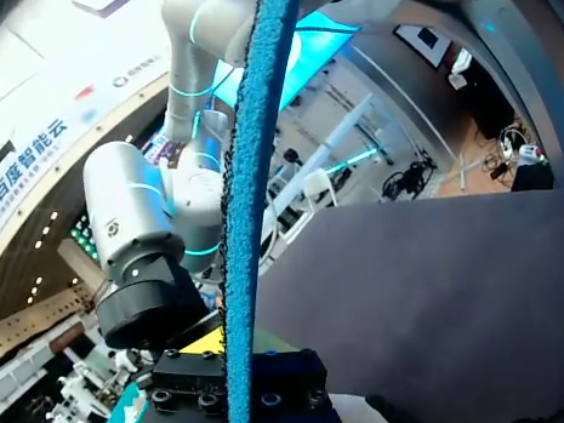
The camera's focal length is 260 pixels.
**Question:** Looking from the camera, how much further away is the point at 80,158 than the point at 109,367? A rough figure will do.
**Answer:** Around 0.7 m

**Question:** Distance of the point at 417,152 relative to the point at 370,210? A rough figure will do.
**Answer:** Around 1.9 m

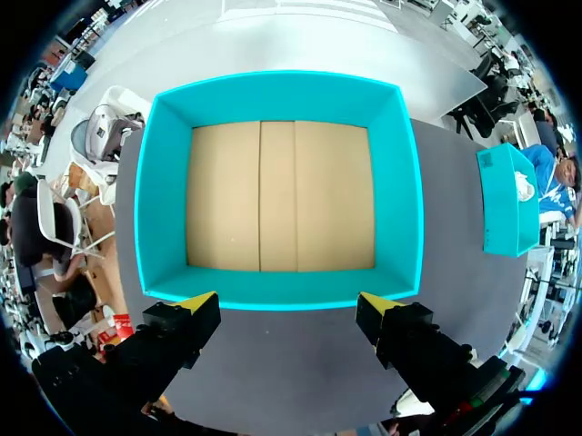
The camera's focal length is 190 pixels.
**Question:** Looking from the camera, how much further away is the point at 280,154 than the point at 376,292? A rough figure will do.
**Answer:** Around 0.1 m

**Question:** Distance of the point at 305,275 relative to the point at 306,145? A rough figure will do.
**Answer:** Around 0.2 m

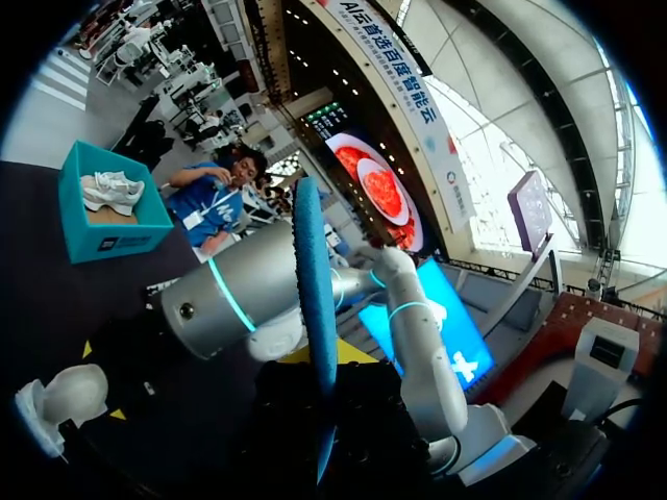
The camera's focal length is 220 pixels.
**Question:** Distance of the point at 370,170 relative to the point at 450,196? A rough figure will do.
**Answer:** Around 2.5 m

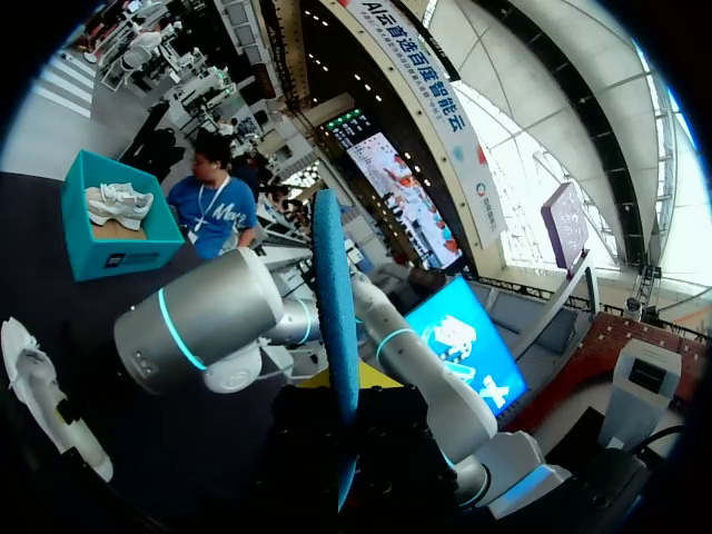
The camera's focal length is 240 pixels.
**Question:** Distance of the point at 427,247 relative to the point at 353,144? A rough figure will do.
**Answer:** Around 3.8 m

